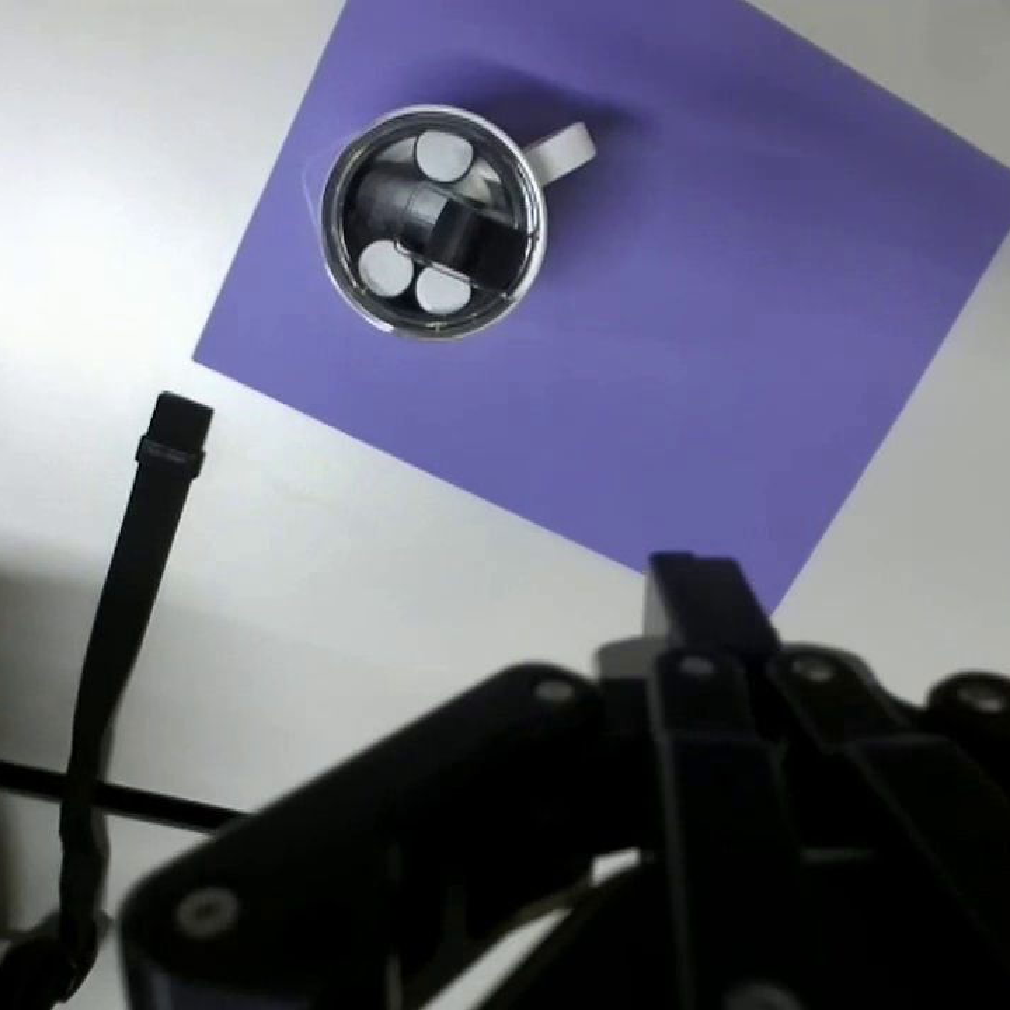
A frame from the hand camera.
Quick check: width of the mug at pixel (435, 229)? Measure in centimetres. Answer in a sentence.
The true width of the mug at pixel (435, 229) is 8.4 centimetres.
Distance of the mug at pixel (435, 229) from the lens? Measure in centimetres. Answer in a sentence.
The depth of the mug at pixel (435, 229) is 38.8 centimetres.
